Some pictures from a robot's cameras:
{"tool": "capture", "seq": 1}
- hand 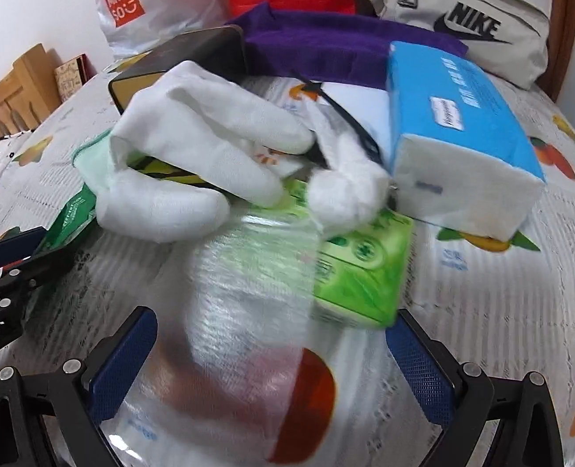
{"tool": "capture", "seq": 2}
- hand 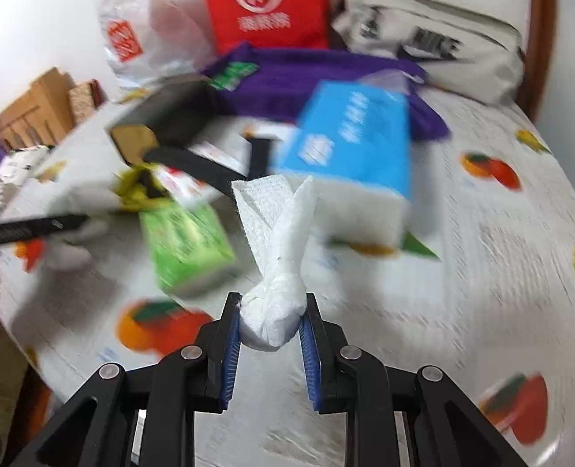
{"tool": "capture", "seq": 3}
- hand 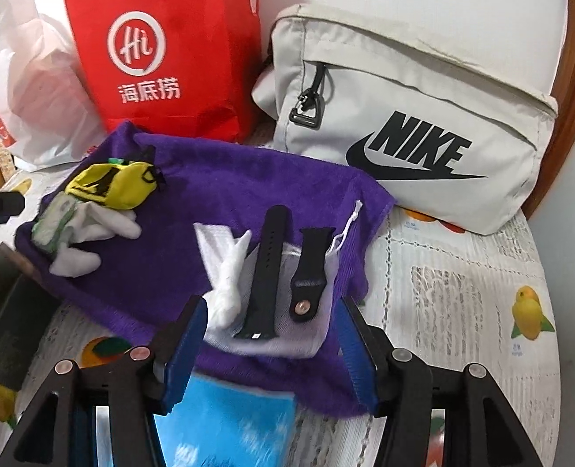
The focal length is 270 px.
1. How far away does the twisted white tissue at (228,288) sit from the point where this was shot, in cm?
Approximately 17.7 centimeters.
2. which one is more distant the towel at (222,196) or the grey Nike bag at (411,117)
The towel.
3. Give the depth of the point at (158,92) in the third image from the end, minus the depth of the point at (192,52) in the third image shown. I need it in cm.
-13.7 centimeters.
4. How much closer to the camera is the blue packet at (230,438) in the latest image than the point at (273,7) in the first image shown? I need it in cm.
25.5 centimeters.
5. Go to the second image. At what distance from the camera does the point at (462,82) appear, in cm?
Approximately 33.5 centimeters.
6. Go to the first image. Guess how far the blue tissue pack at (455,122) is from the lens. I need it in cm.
Approximately 10.5 centimeters.
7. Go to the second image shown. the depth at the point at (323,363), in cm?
Approximately 7.4 centimeters.
